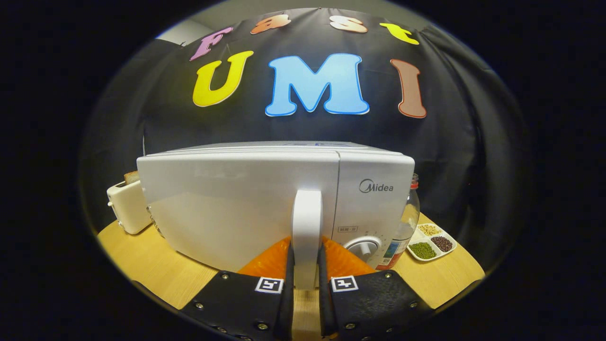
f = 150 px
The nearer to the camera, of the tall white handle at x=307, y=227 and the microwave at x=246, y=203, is the tall white handle.
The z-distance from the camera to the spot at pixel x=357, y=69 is 38.9 cm.
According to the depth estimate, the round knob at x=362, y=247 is 13.2 cm from the camera.
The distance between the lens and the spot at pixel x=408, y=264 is 21.6 cm.
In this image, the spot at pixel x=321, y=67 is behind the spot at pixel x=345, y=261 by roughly 31.4 cm.
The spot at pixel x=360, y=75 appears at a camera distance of 39.5 cm.
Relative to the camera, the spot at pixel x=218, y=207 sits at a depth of 13.2 cm.
